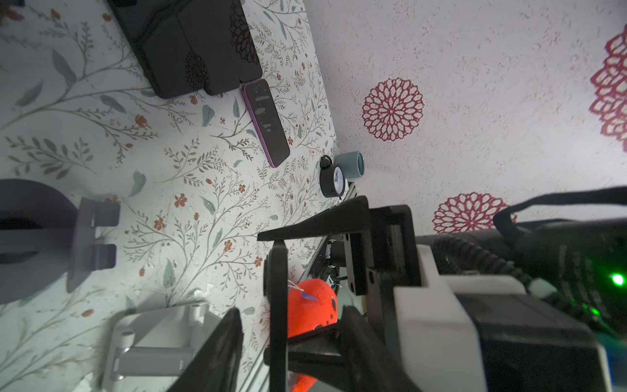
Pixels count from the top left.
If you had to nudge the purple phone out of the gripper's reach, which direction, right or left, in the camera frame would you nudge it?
left
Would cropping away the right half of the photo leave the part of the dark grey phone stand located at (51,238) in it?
yes
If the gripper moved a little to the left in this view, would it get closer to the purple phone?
yes
